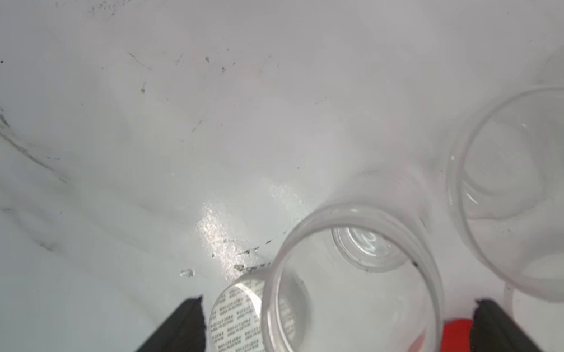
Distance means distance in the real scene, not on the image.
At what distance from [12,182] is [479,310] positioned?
0.307 m

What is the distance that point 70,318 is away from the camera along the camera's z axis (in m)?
0.284

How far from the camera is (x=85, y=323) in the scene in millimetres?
281

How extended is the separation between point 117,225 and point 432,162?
0.203 m

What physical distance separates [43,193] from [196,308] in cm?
23.1

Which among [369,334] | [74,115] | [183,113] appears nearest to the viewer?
[369,334]

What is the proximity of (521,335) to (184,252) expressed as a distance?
0.687ft

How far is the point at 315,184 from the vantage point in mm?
227

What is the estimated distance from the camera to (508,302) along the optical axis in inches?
7.81

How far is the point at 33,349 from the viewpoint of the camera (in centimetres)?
29.4

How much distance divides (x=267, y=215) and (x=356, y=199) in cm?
5.5

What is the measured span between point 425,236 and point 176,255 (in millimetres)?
153

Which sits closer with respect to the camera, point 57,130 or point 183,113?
point 183,113

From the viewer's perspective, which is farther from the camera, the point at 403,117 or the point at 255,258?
the point at 255,258

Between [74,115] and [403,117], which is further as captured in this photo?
[74,115]

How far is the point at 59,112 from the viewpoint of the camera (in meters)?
0.279

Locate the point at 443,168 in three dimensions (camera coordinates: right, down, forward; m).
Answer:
(0.092, -0.004, 0.203)

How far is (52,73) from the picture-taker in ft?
0.915

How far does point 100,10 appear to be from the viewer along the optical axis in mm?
265

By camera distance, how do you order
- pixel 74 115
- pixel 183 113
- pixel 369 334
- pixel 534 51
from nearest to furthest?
1. pixel 534 51
2. pixel 369 334
3. pixel 183 113
4. pixel 74 115

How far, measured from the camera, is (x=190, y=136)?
0.250 m

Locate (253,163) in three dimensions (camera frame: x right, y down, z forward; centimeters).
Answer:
(-1.6, -0.9, 23.8)

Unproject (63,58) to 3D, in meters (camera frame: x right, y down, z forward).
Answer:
(-0.148, -0.078, 0.276)
